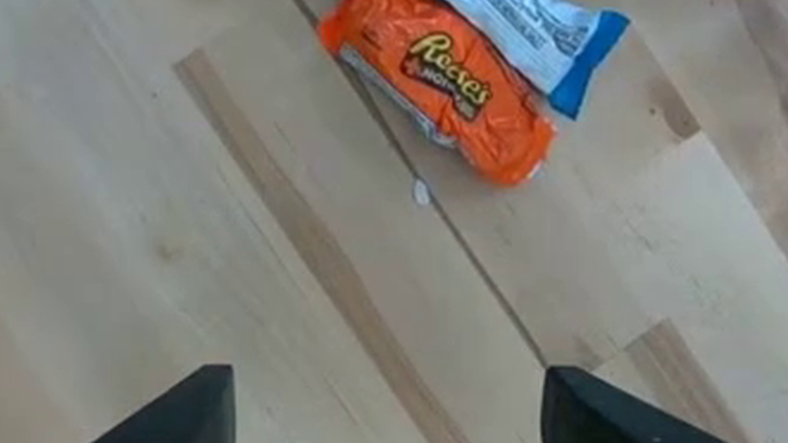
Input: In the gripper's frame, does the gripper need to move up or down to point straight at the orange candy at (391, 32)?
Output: Up.
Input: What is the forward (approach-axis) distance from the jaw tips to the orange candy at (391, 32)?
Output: 14.3 cm.
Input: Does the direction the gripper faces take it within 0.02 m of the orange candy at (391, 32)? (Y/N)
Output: N.
